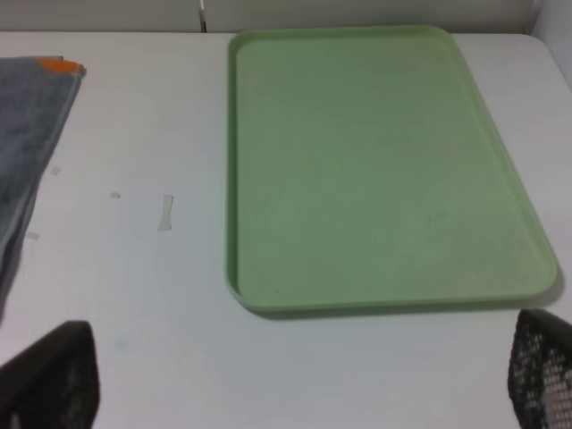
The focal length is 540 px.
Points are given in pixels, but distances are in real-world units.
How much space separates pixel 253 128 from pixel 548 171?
28.6cm

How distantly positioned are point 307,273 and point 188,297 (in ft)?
0.318

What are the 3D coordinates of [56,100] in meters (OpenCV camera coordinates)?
(-0.238, -0.119, 0.564)

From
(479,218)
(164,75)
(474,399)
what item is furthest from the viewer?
(164,75)

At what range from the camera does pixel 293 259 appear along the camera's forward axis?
0.450 meters

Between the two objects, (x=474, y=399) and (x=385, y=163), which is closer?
(x=474, y=399)

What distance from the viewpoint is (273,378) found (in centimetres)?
38.7

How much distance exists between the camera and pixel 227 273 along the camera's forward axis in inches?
16.99

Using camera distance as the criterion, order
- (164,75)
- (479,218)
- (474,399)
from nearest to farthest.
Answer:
(474,399), (479,218), (164,75)

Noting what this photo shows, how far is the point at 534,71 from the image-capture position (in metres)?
0.614

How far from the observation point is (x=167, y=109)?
563 millimetres

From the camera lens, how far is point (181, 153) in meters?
0.524

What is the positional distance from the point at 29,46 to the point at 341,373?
0.508m

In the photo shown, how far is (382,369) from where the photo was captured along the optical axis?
1.288 feet

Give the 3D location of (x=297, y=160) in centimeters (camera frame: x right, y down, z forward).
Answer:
(0.8, -5.3, 52.1)

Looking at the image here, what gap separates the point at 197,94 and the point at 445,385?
0.377 metres

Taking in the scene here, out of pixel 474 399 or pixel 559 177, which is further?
pixel 559 177

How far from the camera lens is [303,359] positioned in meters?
0.396

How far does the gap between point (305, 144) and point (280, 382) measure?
0.241 meters

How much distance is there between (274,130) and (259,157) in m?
0.040

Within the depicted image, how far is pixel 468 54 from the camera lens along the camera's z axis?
63.2cm

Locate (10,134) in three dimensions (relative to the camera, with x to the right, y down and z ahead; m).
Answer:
(-0.267, -0.078, 0.528)

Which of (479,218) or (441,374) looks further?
(479,218)
